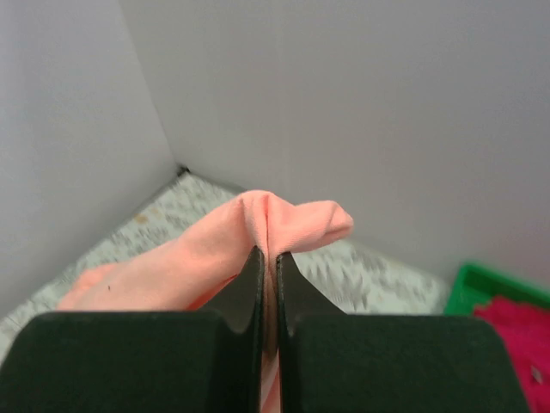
Measured in 3D, the distance from pixel 251,278 to pixel 300,175 is 24.9 inches.
Weighing pixel 395,163 against pixel 300,175 for camera distance, the nearer is pixel 395,163.
Pixel 80,191 and pixel 532,276 sit about 35.9 inches from each other.
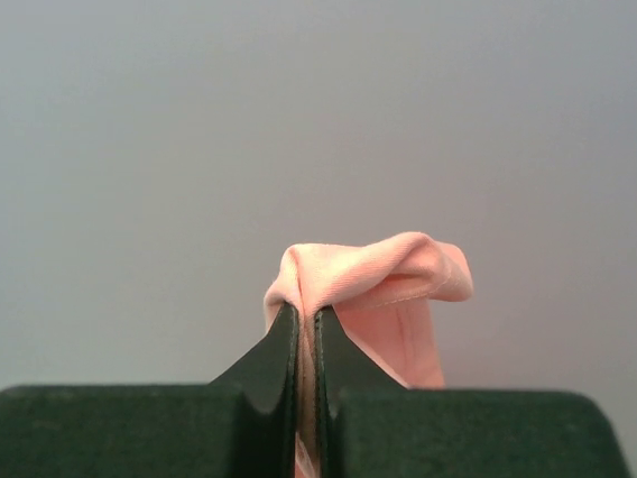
Measured in 3D, the distance from pixel 582,75 to pixel 634,27 is 1.4 inches.
Weighing pixel 582,75 against pixel 144,163 for camera distance, the nearer is pixel 582,75.
Pixel 624,112 and pixel 144,163 sit about 14.7 inches from each other.
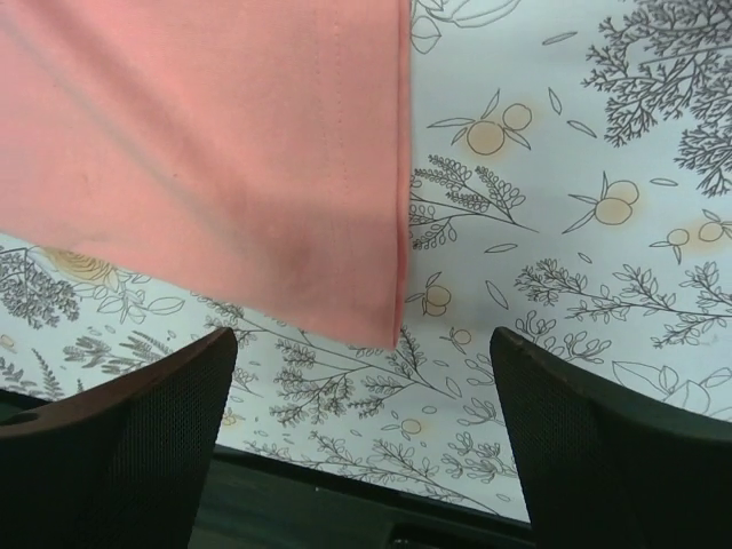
Measured in 3D, the distance from pixel 701,89 to pixel 384,220 is 3.9 inches.
Weighing pixel 176,500 against pixel 384,220 for camera distance, the nearer is pixel 176,500.
Pixel 569,293 and pixel 340,119 sit about 3.9 inches from each other.
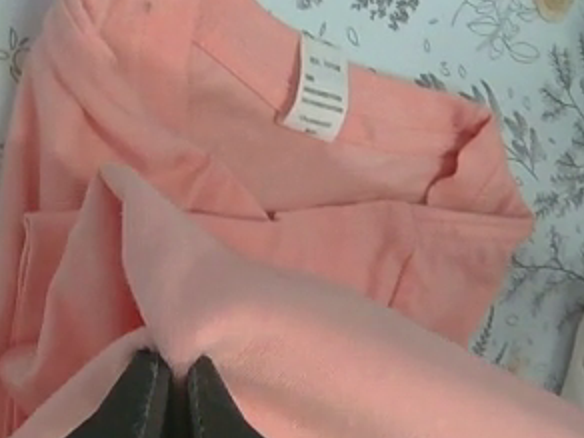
Measured in 3D, the distance from pixel 11,185 to pixel 83,283 is 2.1 inches.
Weighing pixel 193,167 against pixel 11,185 for camera distance, the nearer is pixel 11,185.
Pixel 193,167 and pixel 11,113 sit about 2.4 inches from each other.
